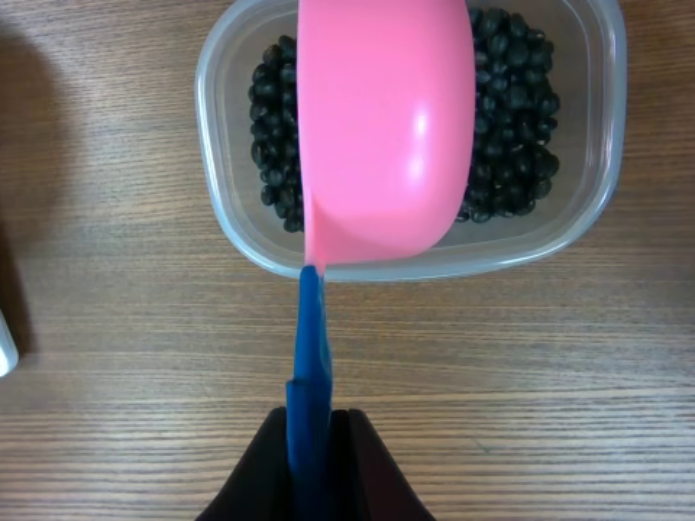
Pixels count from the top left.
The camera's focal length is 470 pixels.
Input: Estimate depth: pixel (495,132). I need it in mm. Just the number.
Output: 220
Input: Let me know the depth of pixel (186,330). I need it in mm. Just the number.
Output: 290
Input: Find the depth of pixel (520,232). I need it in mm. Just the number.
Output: 206
